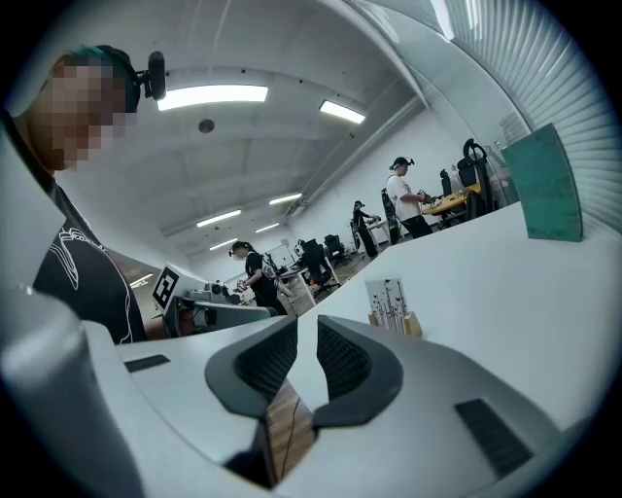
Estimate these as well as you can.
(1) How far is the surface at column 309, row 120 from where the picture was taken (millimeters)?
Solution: 2996 mm
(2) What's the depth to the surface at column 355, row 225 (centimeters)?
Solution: 411.9 cm
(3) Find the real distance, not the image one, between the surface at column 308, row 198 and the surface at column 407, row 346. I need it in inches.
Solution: 248.3 in
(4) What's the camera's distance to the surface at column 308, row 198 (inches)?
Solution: 237.1 in
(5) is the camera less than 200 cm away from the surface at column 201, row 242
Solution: No
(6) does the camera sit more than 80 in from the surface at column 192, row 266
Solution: Yes
